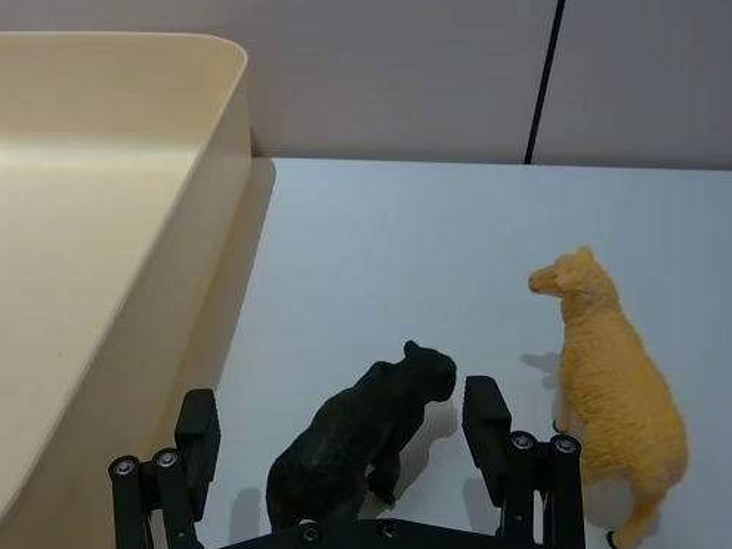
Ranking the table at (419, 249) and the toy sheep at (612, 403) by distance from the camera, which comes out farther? The table.
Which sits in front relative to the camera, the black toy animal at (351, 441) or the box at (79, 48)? Should be the black toy animal.
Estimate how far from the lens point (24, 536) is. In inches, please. Somewhere near 5 inches.
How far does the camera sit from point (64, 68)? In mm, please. Somewhere near 357 millimetres.
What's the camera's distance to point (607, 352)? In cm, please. The camera is 20 centimetres from point (607, 352).
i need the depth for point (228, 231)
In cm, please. The depth is 31 centimetres.
